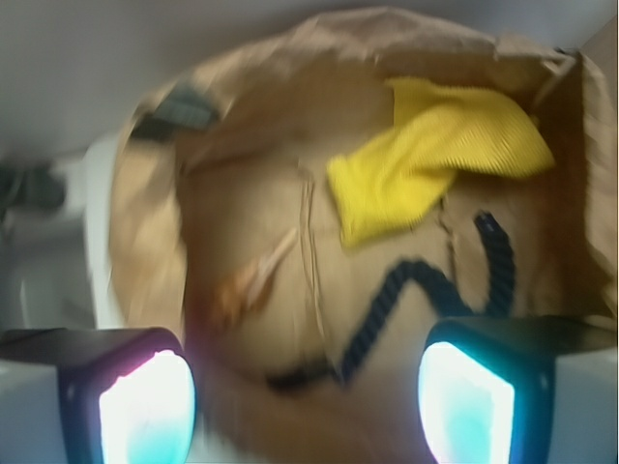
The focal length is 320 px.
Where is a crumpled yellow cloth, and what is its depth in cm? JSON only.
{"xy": [435, 164], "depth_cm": 18.9}
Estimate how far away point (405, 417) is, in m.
0.206
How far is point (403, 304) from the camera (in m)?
0.214
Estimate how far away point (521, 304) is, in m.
0.208
